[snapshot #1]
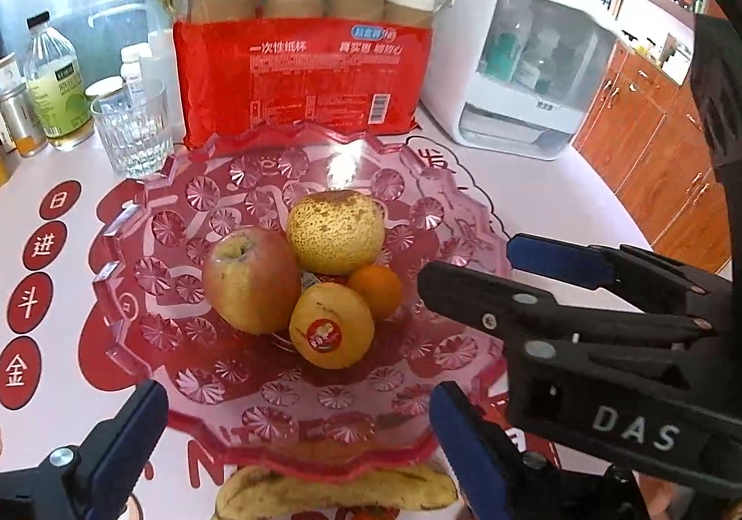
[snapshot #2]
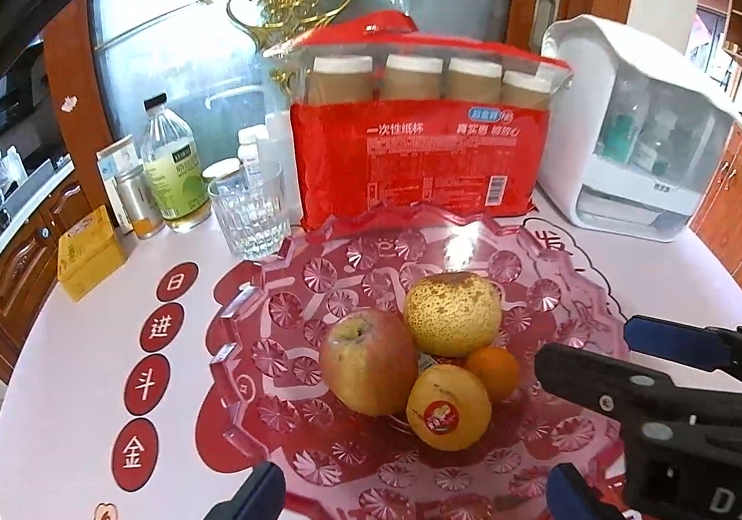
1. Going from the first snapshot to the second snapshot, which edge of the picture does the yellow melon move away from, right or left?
left
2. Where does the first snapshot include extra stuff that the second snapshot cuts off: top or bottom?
bottom
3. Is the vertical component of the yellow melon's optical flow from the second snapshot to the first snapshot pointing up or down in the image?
up
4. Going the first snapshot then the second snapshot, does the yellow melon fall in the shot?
yes
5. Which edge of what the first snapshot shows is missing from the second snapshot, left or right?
right
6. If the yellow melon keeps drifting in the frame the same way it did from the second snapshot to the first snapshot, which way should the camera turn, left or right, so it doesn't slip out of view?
left
